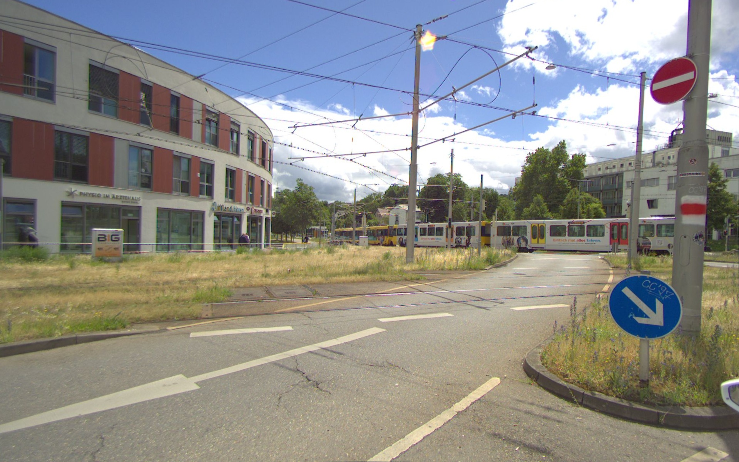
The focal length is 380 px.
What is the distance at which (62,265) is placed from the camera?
1408 centimetres

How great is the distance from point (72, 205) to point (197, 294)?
61.9 feet

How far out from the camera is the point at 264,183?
4171 centimetres

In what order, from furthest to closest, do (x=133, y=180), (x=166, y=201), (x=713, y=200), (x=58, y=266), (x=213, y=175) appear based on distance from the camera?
(x=713, y=200) > (x=213, y=175) > (x=166, y=201) > (x=133, y=180) > (x=58, y=266)

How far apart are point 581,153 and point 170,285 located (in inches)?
3373

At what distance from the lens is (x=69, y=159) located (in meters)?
21.1

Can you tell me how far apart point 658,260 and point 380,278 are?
54.2ft

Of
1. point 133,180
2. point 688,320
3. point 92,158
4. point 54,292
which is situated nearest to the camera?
point 688,320

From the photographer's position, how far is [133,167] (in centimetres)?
2413

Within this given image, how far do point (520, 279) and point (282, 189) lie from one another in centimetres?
5548

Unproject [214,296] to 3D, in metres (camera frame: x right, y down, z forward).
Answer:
(-3.46, 1.32, 8.29)

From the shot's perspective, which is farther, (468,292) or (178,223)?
(178,223)

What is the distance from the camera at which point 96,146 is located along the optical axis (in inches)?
871

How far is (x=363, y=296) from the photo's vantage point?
8695mm

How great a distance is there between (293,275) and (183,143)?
20507 mm

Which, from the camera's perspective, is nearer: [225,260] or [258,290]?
[258,290]

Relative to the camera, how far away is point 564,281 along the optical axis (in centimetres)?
1186

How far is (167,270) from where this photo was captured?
12.9m

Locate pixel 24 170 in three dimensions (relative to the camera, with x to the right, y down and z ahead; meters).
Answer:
(-17.84, -3.10, 19.42)

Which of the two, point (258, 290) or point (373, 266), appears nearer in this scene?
point (258, 290)

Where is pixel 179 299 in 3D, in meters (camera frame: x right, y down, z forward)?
(-4.12, 1.35, 8.11)

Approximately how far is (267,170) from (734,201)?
5843cm

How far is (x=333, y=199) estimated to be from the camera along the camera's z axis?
6359 centimetres
